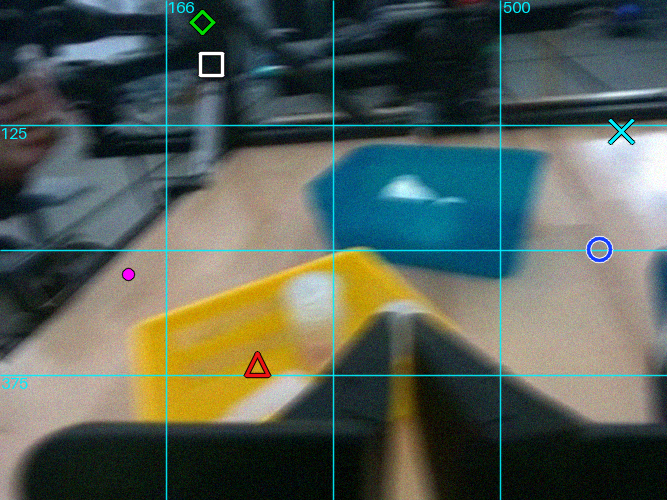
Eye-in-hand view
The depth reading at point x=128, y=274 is 447 mm.
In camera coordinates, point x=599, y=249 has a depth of 369 mm.
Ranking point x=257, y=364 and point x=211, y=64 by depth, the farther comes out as point x=211, y=64.
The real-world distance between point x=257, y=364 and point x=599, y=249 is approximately 295 mm.
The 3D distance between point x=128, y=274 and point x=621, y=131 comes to 646 mm.
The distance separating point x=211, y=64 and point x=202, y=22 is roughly 58 mm.
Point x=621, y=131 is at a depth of 598 mm.
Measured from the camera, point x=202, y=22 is 672 mm away.
